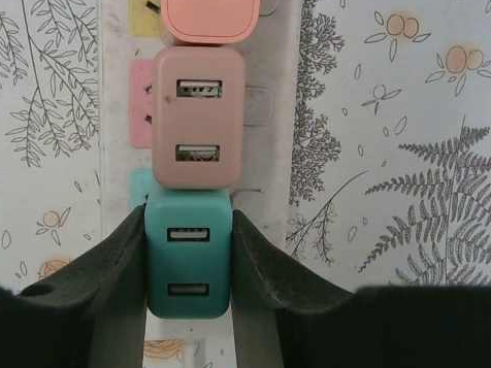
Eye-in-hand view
direction to move the teal plug at (188, 265) to reach the power strip, left or right: right
For the brownish plug at (199, 115) to get to the power strip, it must be dragged across the image to the right.
the on-screen vertical direction for getting the power strip to the brownish plug at (199, 115) is down
Toward the teal plug at (188, 265), the power strip must move in the image in this vertical direction: down.
